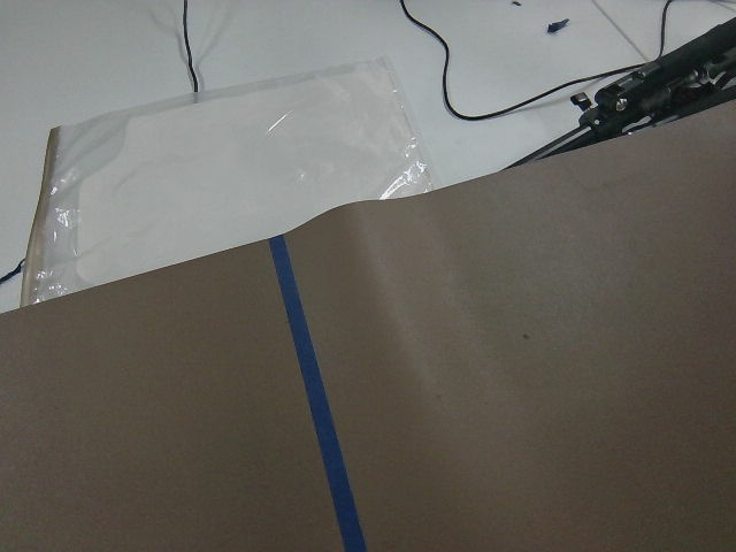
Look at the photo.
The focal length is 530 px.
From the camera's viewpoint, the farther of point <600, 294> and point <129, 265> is point <129, 265>.
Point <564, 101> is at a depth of 542 millimetres.
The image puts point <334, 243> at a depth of 341 millimetres.
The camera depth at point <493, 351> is 298 millimetres.
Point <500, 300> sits 313 millimetres from the camera.
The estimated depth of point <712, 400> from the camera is 274 millimetres.
